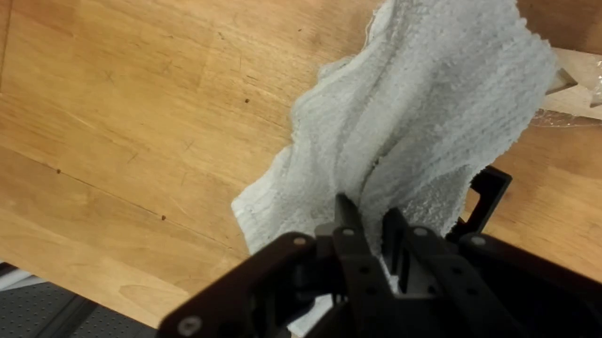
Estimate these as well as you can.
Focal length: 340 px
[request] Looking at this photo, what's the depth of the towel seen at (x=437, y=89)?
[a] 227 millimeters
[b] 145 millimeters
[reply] [b]
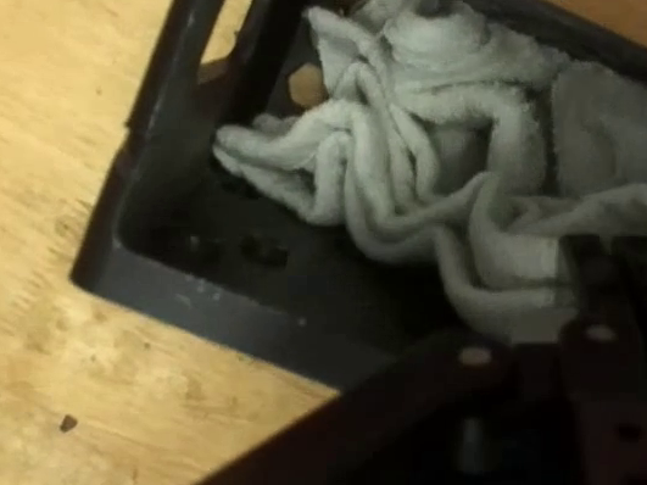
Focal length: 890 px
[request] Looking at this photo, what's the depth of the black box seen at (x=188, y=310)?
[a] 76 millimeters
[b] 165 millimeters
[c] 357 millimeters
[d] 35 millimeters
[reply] [b]
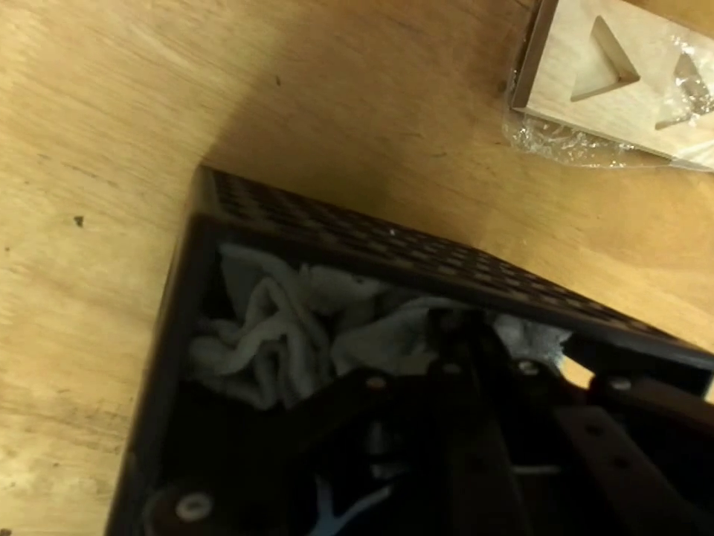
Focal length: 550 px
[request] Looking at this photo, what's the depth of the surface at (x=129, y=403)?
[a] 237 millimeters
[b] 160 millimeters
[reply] [a]
